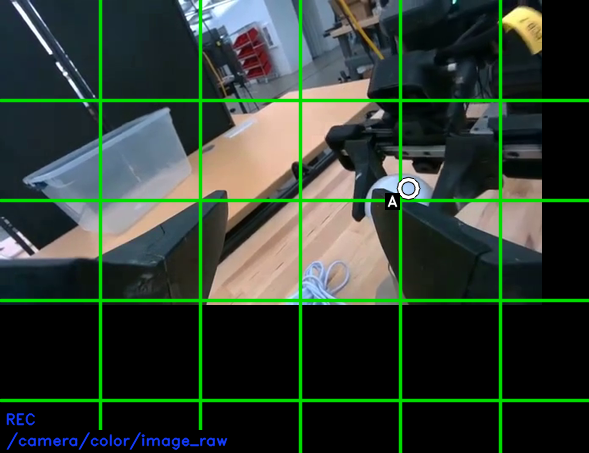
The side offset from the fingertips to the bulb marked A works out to 10.0 cm right.
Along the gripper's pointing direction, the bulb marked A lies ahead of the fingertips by 10.4 cm.
